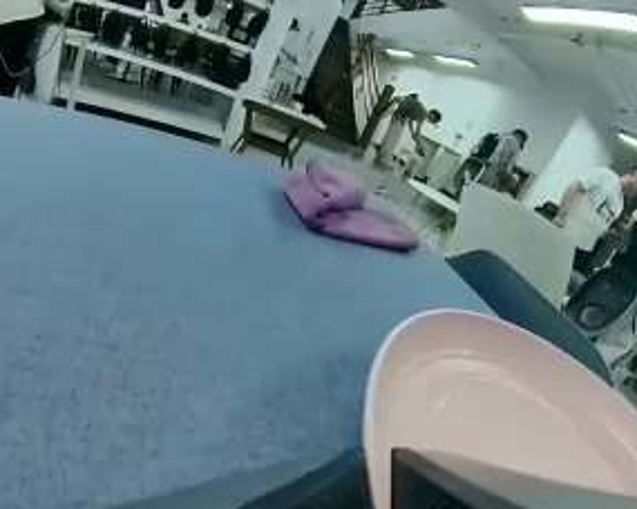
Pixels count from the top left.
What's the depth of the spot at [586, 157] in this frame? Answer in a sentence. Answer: The depth at the spot at [586, 157] is 3198 mm.
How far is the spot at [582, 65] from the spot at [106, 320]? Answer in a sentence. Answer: The segment joining the spot at [582, 65] and the spot at [106, 320] has a length of 4313 mm.
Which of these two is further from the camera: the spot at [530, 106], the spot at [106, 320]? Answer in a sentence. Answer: Measured from the camera, the farther of the spot at [530, 106] and the spot at [106, 320] is the spot at [530, 106].
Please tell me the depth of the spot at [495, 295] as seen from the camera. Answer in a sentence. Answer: Looking through the camera, the spot at [495, 295] is about 387 mm away.
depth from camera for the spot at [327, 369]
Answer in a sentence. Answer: Looking through the camera, the spot at [327, 369] is about 171 mm away.
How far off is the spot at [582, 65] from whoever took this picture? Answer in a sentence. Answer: From where the picture was taken, the spot at [582, 65] is about 2686 mm away.
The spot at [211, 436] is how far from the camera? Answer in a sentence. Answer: The spot at [211, 436] has a depth from the camera of 115 mm.
